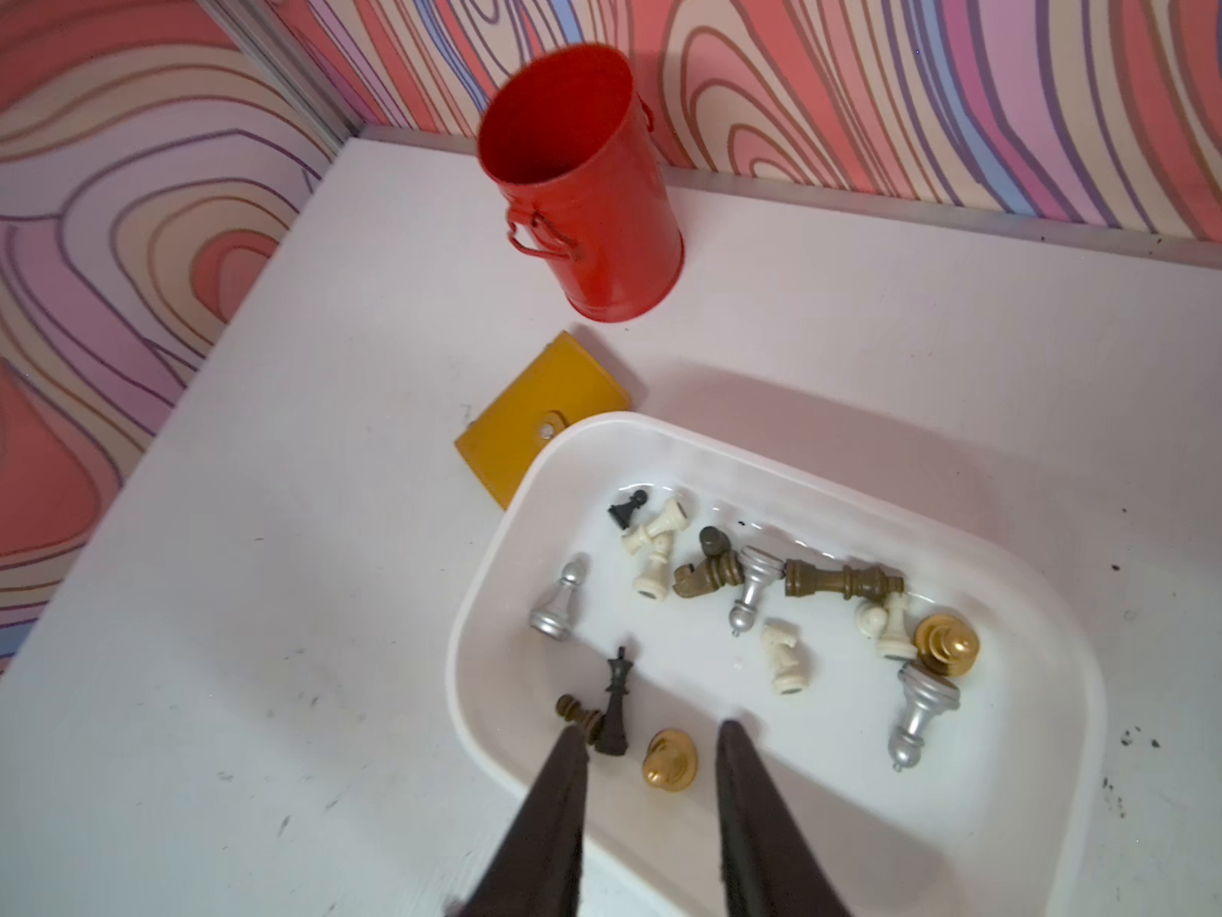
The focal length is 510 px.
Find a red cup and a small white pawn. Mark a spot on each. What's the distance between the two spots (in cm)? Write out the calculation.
Red cup: pixel (580, 202), depth ≈ 28.3 cm
Small white pawn: pixel (779, 638), depth ≈ 26.2 cm
Gap in the image plane ≈ 24.1 cm
Depth gap = 28.3 - 26.2 = 2.1 cm
Distance = sqrt(gap in the image plane^2 + depth gap^2) = sqrt(24.1^2 + 2.1^2) = 24.2 cm
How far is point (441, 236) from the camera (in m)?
0.452
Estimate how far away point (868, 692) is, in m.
0.247
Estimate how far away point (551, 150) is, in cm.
33.7
